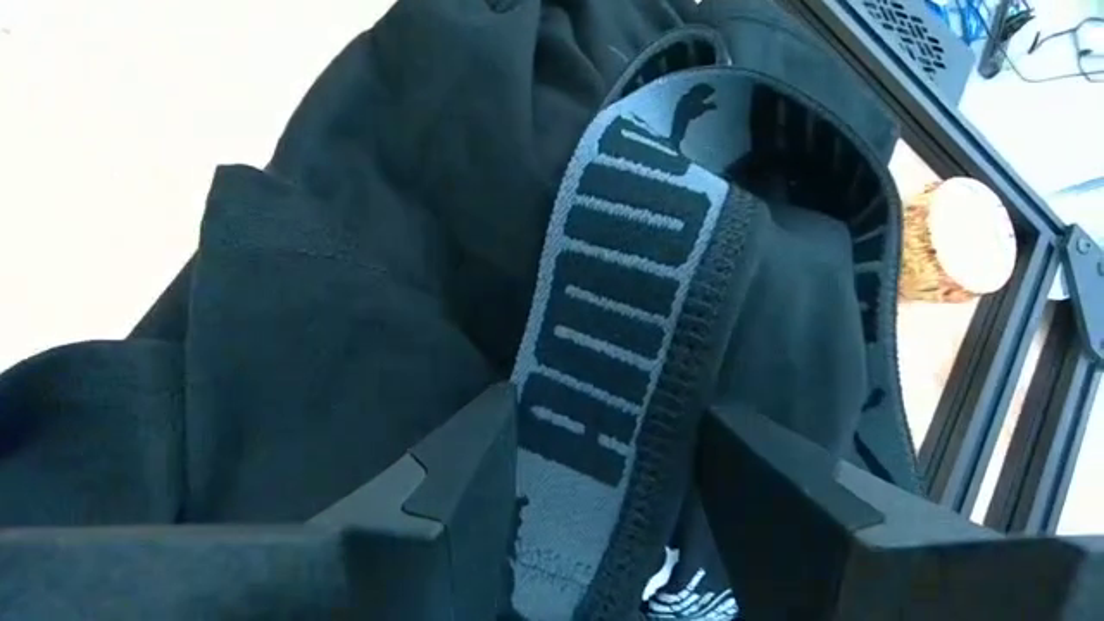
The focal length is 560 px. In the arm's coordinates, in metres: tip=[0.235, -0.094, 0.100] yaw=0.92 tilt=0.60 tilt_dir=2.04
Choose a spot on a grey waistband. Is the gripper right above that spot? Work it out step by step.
Grey waistband: pixel (614, 295)
Where the gripper would land: (608, 407)
Error right in the picture ~ -0.005 m
Error up in the picture ~ 0.019 m
Picture right, in the arm's axes = (cos(yaw), sin(yaw)) = (cos(0.92), sin(0.92)) = (0.606, 0.796)
Picture up, in the arm's axes = (-sin(yaw), cos(yaw)) = (-0.796, 0.606)
Move = error right * picture right + error up * picture up = -0.005 * (0.606, 0.796) + 0.019 * (-0.796, 0.606) = (-0.018, 0.008) m
Goal = tip + move = (0.235, -0.094) + (-0.018, 0.008) = (0.217, -0.086) m
Length of the move = sqrt((-0.018)**2 + 0.008**2) = 0.01970 m
Lined up (within 0.02 m)? 0.01970 < 0.02, so yes
